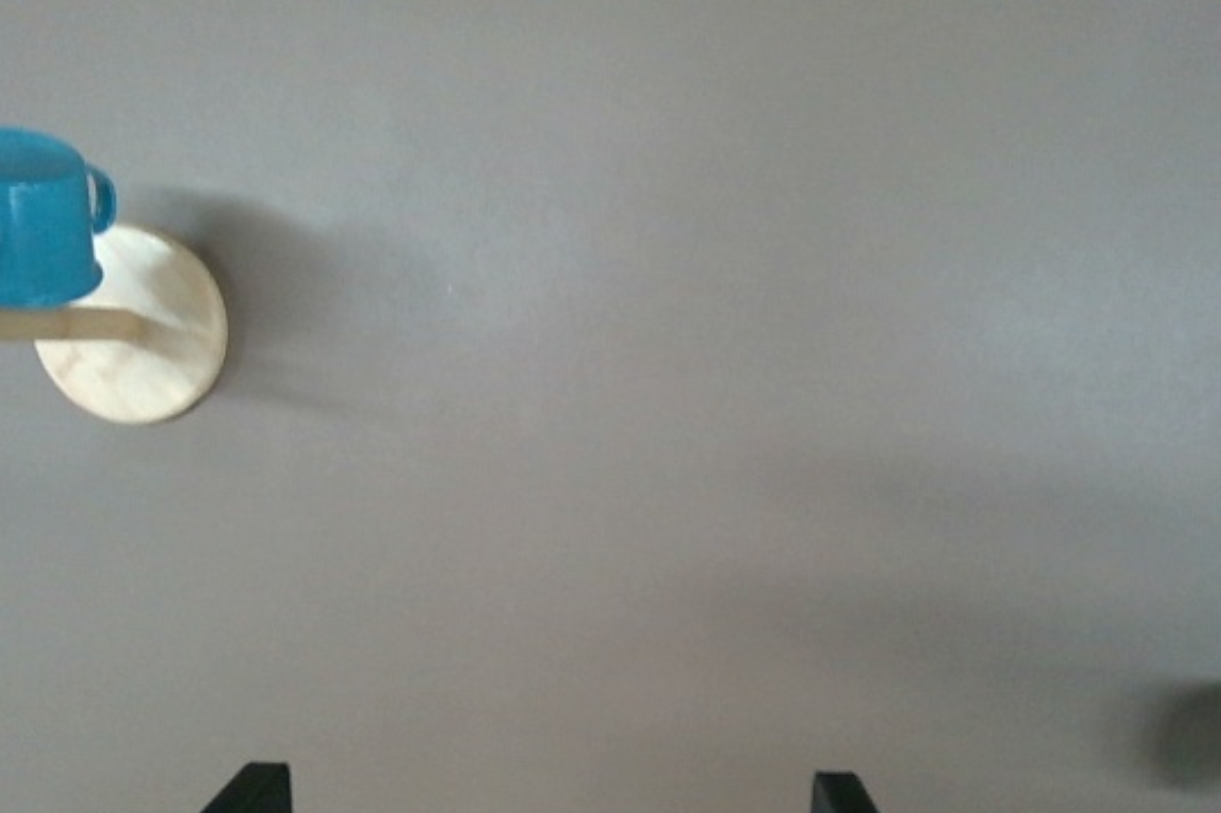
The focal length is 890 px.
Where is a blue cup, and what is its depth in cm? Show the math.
Pixel: (26, 206)
Opposite edges: (25, 128), (25, 306)
Apparent span = 306 − 128 = 178 px
True span ≈ 9.3 cm
Distance from the camera = focal length × true span ÷ apparent span = 890 × 9.3 ÷ 178 = 46.5 cm
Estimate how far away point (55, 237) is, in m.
0.45
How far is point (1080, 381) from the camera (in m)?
0.57
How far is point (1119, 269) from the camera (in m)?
0.56
